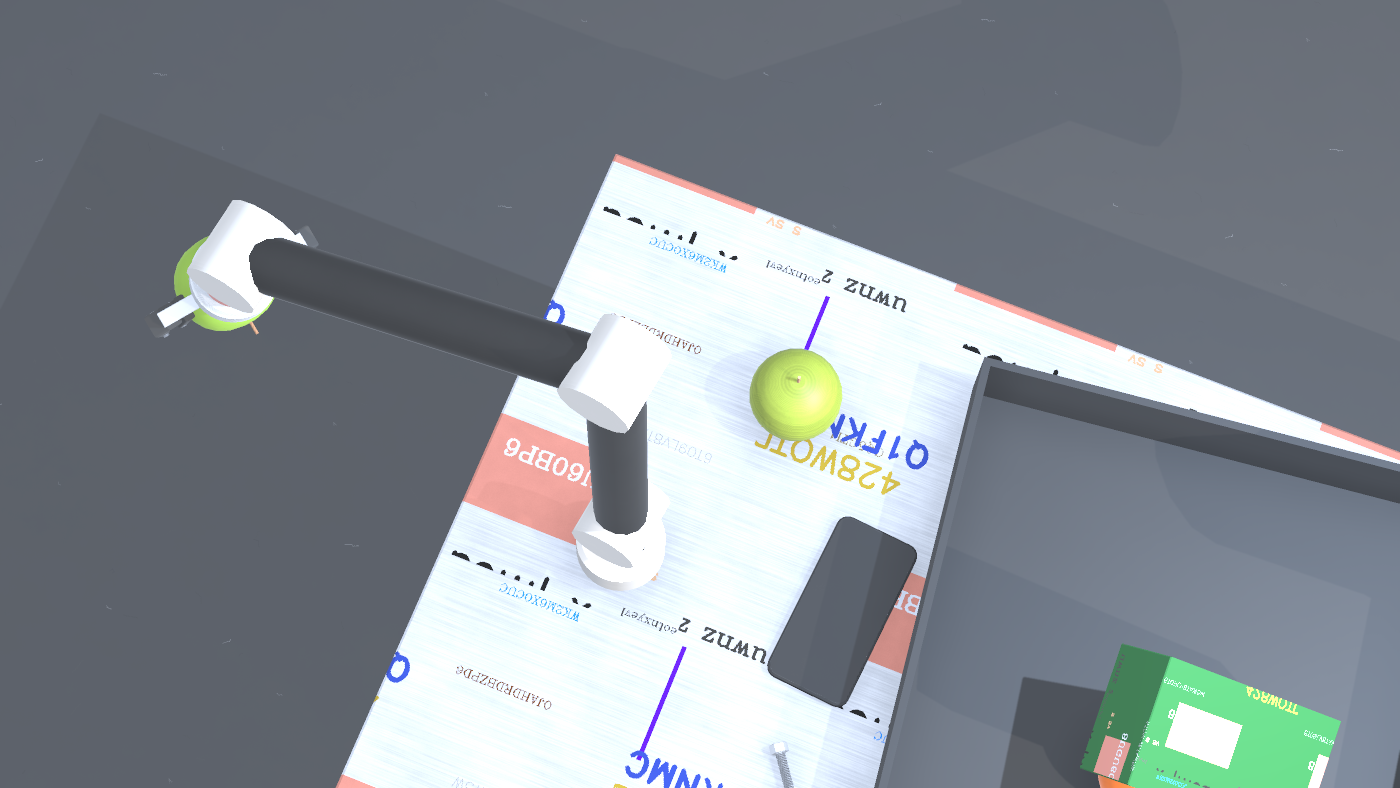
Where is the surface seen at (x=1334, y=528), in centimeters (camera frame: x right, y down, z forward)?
(49.9, 10.6, 228.3)

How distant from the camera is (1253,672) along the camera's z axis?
7.365 feet

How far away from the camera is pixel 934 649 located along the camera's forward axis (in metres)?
2.243

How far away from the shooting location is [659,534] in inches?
87.86

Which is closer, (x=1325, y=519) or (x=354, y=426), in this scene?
(x=1325, y=519)

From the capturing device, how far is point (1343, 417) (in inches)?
118.73

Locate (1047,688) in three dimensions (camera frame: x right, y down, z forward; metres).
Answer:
(0.268, 0.227, 2.236)

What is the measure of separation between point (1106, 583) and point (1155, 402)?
0.148 meters

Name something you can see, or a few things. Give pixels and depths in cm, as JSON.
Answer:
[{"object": "bolt", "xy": [782, 762], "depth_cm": 220.6}]

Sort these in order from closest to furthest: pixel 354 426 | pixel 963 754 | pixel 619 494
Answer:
pixel 619 494 < pixel 963 754 < pixel 354 426

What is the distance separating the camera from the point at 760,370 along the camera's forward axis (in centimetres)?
225.9

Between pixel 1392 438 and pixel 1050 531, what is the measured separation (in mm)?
861

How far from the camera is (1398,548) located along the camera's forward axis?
2279mm

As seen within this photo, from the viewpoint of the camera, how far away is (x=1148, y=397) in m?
2.315

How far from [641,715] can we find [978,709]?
0.259m

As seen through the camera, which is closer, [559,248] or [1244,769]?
[1244,769]

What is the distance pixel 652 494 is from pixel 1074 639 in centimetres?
35.6

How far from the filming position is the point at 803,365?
2.246 meters
